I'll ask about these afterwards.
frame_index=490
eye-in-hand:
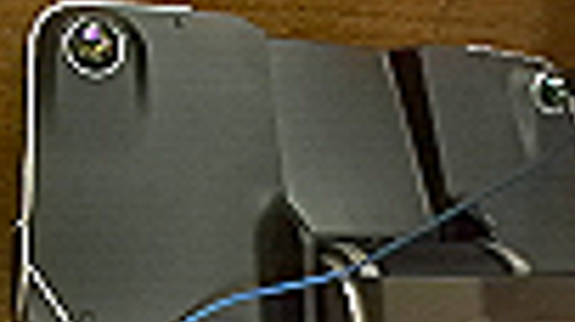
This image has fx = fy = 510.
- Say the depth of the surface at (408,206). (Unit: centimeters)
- Approximately 58.6 cm.
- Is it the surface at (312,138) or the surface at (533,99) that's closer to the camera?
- The surface at (312,138).
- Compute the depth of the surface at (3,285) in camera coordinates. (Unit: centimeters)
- Approximately 60.8 cm.
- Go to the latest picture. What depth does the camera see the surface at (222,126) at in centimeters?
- Approximately 47.9 cm.
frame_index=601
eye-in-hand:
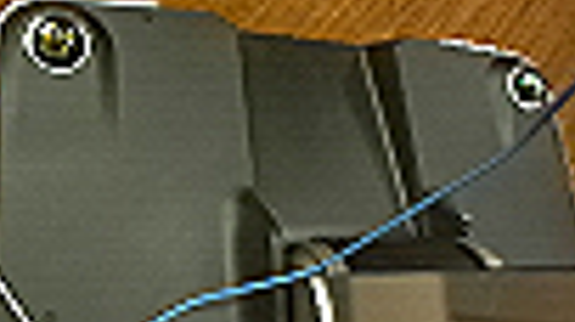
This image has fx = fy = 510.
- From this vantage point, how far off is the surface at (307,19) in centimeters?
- Approximately 89.6 cm.
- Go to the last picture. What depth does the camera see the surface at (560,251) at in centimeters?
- Approximately 62.7 cm.
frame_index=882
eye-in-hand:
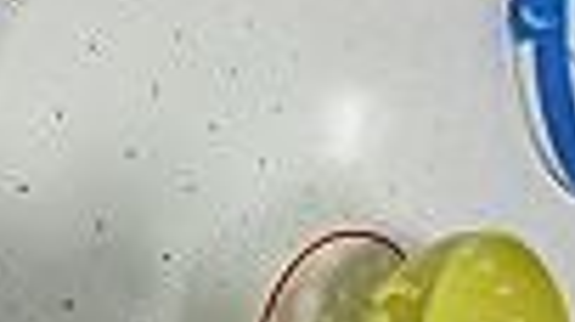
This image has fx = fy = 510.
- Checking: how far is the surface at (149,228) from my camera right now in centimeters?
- Approximately 16.4 cm.
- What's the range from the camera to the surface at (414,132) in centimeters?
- Approximately 27.5 cm.
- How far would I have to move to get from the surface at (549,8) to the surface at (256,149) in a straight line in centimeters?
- Approximately 24.6 cm.
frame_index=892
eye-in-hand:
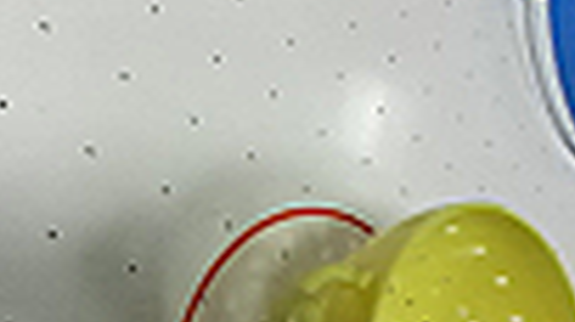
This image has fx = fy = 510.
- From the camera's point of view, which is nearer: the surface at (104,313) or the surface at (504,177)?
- The surface at (104,313).
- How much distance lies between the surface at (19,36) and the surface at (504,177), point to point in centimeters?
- Approximately 23.9 cm.
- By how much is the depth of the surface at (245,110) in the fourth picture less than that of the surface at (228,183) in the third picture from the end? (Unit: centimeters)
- 27.8 cm.
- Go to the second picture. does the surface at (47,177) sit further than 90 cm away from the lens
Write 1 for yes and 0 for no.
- 0
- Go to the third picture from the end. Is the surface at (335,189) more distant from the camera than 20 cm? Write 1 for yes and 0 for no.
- 1
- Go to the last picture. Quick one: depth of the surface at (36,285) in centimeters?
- Approximately 12.6 cm.
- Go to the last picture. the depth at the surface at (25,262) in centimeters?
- Approximately 12.5 cm.
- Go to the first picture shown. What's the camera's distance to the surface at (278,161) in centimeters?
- Approximately 48.9 cm.
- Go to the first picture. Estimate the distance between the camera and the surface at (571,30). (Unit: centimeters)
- Approximately 107.7 cm.
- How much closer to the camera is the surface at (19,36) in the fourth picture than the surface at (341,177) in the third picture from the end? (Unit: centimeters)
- 42.5 cm.
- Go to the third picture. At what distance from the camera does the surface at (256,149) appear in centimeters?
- Approximately 20.2 cm.
